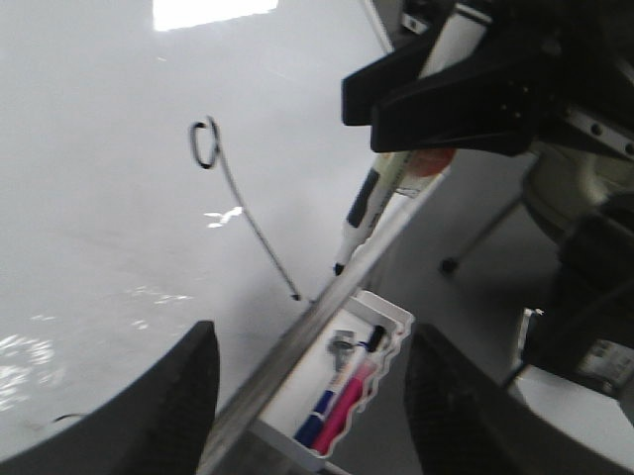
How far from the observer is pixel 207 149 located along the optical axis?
1.072 ft

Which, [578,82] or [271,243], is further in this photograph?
[271,243]

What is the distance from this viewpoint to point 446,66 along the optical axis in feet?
0.63

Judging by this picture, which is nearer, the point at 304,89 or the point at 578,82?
the point at 578,82

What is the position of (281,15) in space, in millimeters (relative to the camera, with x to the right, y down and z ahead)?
(-32, -181, 439)

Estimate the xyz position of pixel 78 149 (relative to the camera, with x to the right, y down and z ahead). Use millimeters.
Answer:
(-127, -36, 261)

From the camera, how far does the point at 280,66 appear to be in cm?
41.6

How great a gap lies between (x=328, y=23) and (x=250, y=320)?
1.074ft

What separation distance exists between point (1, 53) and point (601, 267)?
47.2 centimetres

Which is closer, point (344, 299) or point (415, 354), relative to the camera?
point (415, 354)

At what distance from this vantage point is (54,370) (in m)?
0.23

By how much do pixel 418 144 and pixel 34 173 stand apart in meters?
0.18

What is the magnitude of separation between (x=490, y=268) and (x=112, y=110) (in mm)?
1828

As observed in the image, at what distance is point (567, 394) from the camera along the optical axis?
0.47 metres

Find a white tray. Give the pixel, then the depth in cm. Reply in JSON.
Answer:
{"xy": [391, 322], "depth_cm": 57.8}

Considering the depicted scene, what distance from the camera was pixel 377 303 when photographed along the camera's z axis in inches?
28.07

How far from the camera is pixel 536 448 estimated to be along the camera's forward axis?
67 mm

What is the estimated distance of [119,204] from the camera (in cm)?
27.0
